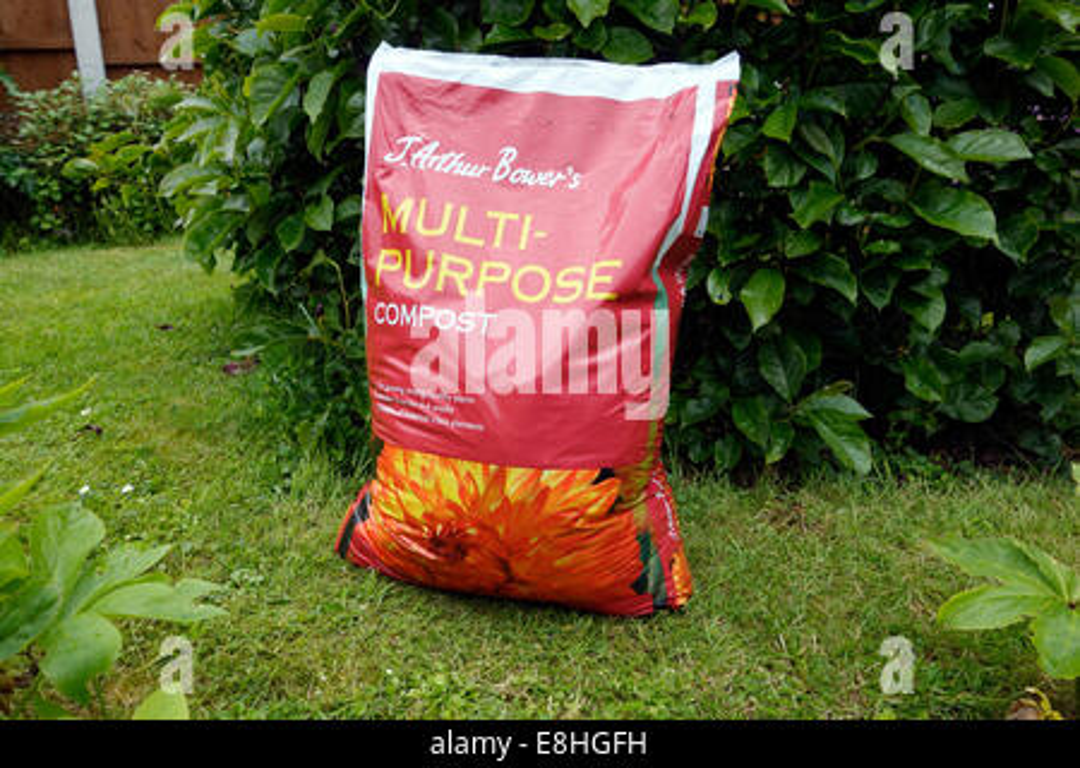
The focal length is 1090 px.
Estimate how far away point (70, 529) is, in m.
1.173
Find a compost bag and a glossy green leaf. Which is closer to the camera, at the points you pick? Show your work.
Compost bag: pixel (529, 320), depth: about 136.7 cm
Glossy green leaf: pixel (956, 210), depth: about 158.6 cm
Compare the depths: 136.7 < 158.6
Closer to the camera: compost bag
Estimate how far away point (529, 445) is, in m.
1.357
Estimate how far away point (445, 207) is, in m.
1.419
